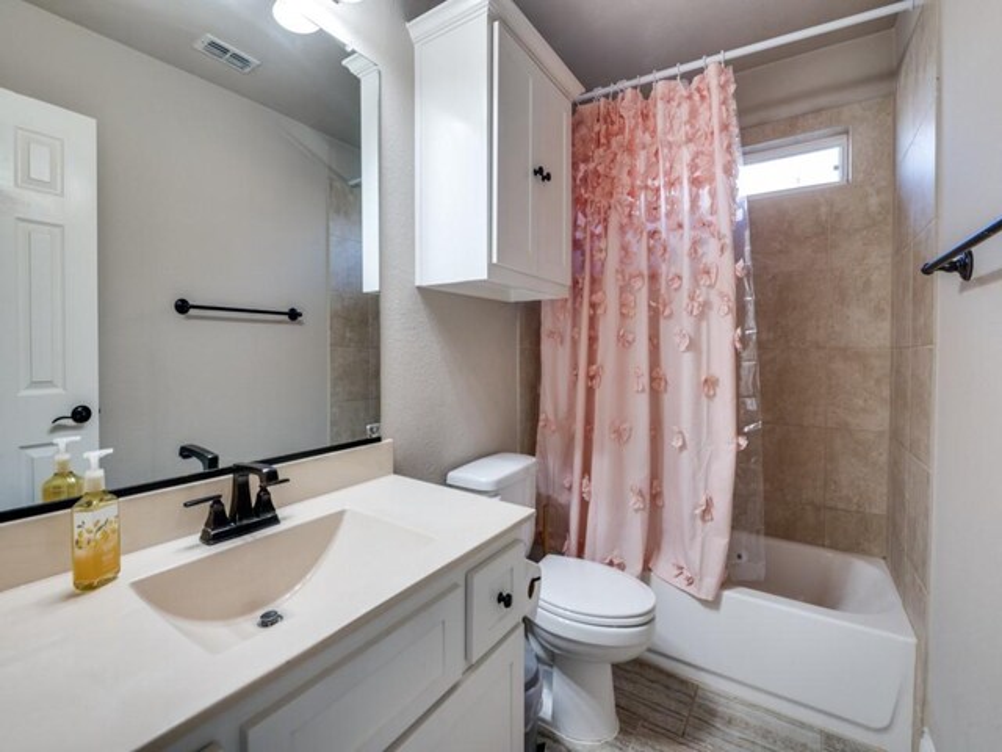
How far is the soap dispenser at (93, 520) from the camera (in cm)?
66.9
